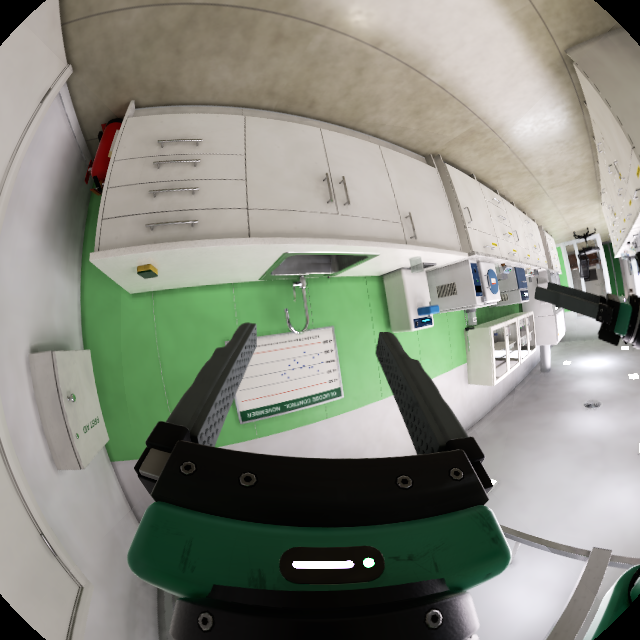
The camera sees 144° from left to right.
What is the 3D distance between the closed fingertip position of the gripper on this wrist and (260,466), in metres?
0.118

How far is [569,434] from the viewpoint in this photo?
145.3cm

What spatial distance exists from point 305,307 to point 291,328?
0.202m

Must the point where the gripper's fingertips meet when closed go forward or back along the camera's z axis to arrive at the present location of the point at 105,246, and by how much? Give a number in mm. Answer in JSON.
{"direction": "forward", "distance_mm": 498}

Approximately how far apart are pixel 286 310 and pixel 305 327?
0.188m

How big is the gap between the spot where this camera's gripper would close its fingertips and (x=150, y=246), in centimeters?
84.5

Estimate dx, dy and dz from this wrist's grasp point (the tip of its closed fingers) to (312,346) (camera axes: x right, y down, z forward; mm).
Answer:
(-47, 158, 1466)

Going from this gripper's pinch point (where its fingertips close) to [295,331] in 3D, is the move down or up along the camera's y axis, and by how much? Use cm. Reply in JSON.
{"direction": "down", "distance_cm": 5.2}

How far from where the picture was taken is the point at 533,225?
2.764m

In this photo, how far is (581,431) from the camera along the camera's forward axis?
137.8 centimetres

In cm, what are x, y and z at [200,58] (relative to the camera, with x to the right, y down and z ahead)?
(-53.2, -116.4, 60.0)

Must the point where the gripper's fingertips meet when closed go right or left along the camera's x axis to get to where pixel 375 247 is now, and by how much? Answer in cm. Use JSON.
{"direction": "right", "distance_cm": 26.5}

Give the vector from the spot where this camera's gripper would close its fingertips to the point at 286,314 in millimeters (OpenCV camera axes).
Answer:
(-183, -43, 1226)

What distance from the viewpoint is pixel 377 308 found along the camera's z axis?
191.2 cm

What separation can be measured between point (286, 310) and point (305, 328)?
0.188 metres

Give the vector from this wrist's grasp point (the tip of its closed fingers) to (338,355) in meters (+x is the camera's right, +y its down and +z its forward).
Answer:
(0.128, 0.230, 1.553)

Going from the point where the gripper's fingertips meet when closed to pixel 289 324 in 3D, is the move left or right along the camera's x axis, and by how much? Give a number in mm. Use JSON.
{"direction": "left", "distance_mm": 167}

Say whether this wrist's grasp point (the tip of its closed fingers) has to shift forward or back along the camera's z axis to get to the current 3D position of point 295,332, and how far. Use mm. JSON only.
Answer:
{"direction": "forward", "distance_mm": 1267}

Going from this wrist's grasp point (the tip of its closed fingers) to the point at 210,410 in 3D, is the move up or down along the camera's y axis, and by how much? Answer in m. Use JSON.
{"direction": "down", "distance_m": 0.020}

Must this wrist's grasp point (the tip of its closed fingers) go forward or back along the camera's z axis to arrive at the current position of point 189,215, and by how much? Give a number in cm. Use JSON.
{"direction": "forward", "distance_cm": 65.4}
